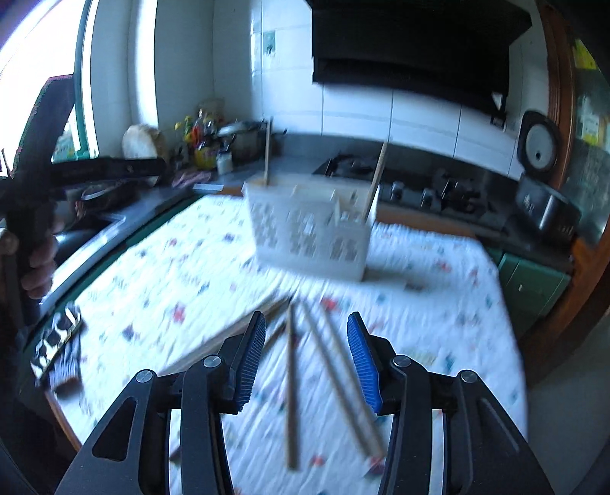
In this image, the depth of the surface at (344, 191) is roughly 34.2 centimetres.
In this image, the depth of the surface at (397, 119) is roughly 87.6 centimetres.
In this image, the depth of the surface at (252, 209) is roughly 34.7 centimetres.
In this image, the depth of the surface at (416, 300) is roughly 33.5 centimetres.
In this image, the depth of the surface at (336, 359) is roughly 26.1 centimetres.
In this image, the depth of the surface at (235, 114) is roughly 110.6 centimetres.
